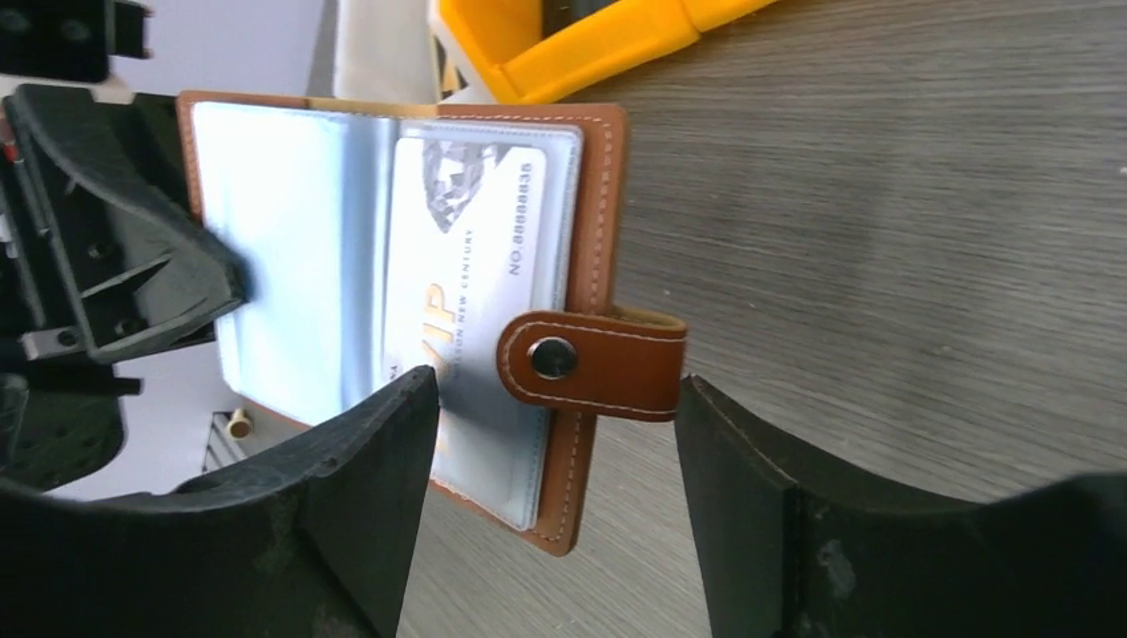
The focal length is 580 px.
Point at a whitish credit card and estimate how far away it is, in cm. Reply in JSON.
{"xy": [467, 192], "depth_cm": 13.8}
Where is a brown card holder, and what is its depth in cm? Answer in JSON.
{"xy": [619, 382], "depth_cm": 12.5}
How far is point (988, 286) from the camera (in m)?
0.192
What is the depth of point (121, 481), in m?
0.673
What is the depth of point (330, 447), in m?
0.093
